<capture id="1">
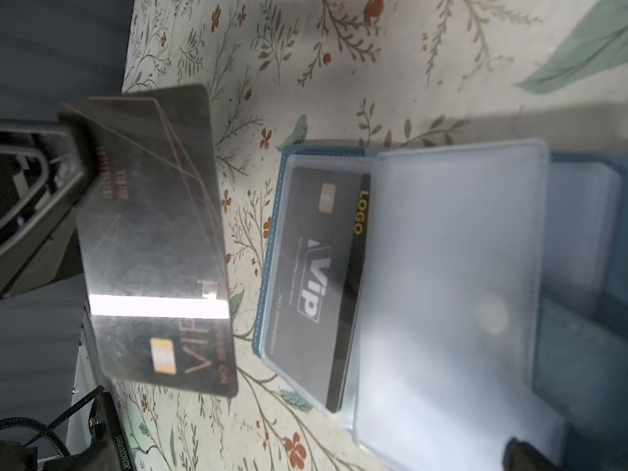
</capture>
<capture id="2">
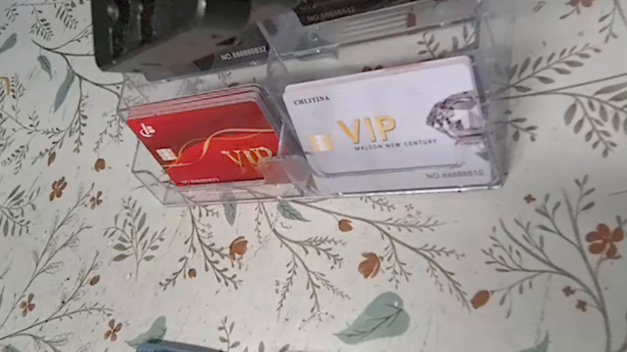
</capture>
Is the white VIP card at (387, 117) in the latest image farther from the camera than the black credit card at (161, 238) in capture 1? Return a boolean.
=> True
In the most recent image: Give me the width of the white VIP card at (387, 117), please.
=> About 45 mm
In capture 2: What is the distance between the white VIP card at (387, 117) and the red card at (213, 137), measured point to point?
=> About 94 mm
